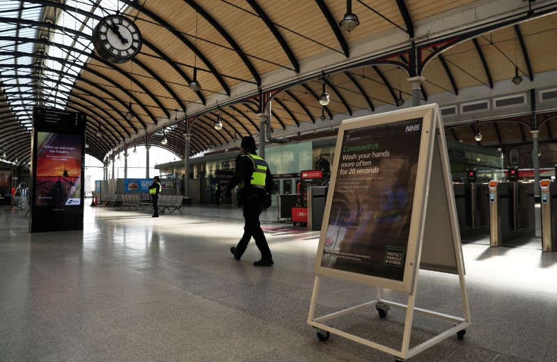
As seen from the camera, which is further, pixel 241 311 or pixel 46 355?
pixel 241 311

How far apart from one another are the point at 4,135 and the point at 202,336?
5524cm

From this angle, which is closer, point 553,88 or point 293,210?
point 293,210

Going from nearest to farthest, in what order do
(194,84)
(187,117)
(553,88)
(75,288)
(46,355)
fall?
(46,355) < (75,288) < (194,84) < (553,88) < (187,117)

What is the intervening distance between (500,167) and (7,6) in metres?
33.8

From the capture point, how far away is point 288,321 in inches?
116

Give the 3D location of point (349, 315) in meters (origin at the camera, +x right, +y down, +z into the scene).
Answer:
(0.61, 1.16, 3.12)

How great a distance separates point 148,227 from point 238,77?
1143cm

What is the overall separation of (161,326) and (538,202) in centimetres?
2585

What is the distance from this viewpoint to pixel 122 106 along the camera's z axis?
31.9m

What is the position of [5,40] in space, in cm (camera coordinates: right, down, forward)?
(-1397, -721, 1852)

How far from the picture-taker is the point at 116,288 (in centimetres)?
399

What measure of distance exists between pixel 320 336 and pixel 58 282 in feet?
10.9

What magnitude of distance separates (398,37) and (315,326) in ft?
44.0

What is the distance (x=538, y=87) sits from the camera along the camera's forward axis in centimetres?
1959

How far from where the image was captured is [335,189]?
8.93ft

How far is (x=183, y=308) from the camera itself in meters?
3.28

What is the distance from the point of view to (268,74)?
738 inches

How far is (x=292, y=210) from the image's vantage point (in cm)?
1138

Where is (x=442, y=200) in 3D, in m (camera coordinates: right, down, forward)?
(1.18, 0.14, 2.61)

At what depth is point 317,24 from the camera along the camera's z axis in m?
14.6

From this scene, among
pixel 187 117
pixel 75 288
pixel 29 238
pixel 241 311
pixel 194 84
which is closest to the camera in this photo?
pixel 241 311

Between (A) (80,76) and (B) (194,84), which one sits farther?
(A) (80,76)
